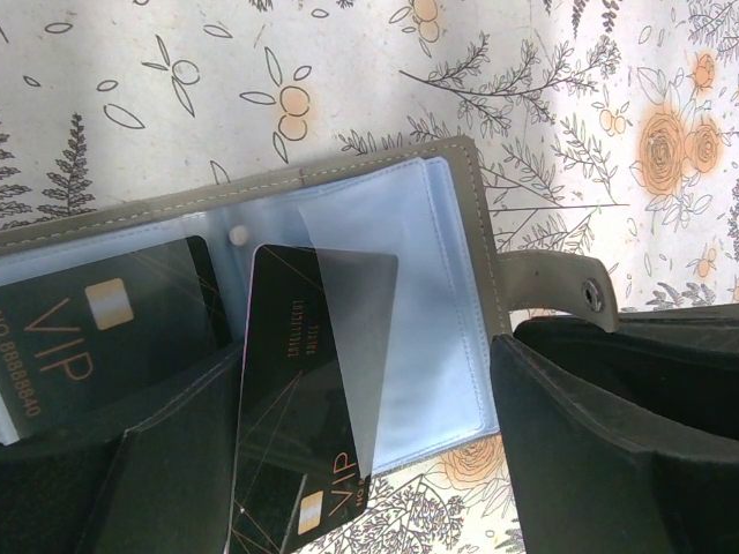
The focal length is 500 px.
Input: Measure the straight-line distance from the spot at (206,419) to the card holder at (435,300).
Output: 0.083 metres
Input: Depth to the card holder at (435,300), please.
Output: 0.162 metres
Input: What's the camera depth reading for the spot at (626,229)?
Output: 0.237 metres
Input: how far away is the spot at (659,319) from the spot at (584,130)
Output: 0.110 metres
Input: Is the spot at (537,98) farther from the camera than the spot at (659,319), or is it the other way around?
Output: the spot at (537,98)
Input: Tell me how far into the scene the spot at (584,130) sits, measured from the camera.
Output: 0.216 metres
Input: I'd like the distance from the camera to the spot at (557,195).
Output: 0.212 metres
